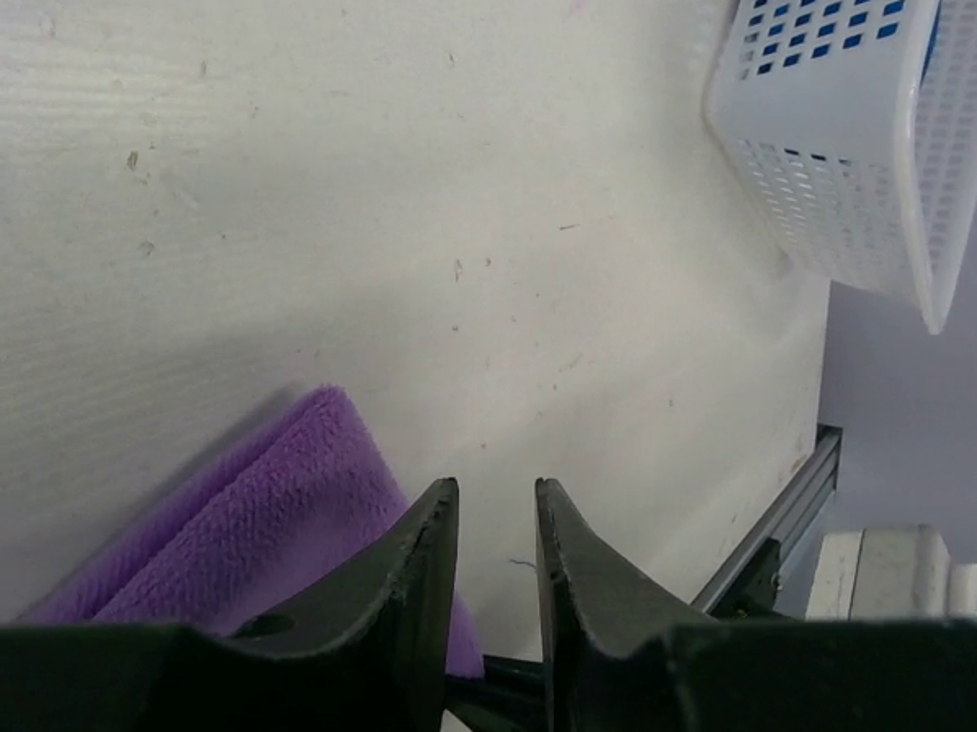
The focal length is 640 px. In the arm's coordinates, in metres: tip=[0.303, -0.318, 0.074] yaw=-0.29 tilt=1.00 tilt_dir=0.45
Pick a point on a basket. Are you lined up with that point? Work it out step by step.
Basket: pixel (855, 97)
Where the gripper would land if lowered straight down: (354, 432)
Offset right in the image ≈ 0.198 m
Offset up in the image ≈ 0.111 m
Image right, in the arm's axes = (cos(yaw), sin(yaw)) = (cos(-0.29), sin(-0.29)) = (0.958, -0.286)
Image up, in the arm's axes = (-sin(yaw), cos(yaw)) = (0.286, 0.958)
Move = offset right × image right + offset up × image up = 0.198 × (0.958, -0.286) + 0.111 × (0.286, 0.958) = (0.221, 0.050) m
Target = tip + move = (0.303, -0.318) + (0.221, 0.050) = (0.524, -0.268) m
Distance to move = √(0.221² + 0.050²) = 0.227 m
Lined up (within 0.02 m)? 0.227 ≥ 0.02, so no
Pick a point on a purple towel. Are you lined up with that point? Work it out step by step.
Purple towel: pixel (296, 500)
Where the gripper would land if lowered straight down: (354, 432)
Offset right in the image ≈ -0.020 m
Offset up in the image ≈ -0.014 m
Image right, in the arm's axes = (cos(yaw), sin(yaw)) = (cos(-0.29), sin(-0.29)) = (0.958, -0.286)
Image up, in the arm's axes = (-sin(yaw), cos(yaw)) = (0.286, 0.958)
Move = offset right × image right + offset up × image up = -0.020 × (0.958, -0.286) + (-0.014) × (0.286, 0.958) = (-0.023, -0.008) m
Target = tip + move = (0.303, -0.318) + (-0.023, -0.008) = (0.280, -0.326) m
Distance to move = √((-0.023)² + (-0.008)²) = 0.024 m
Lined up (within 0.02 m)? 0.024 ≥ 0.02, so no
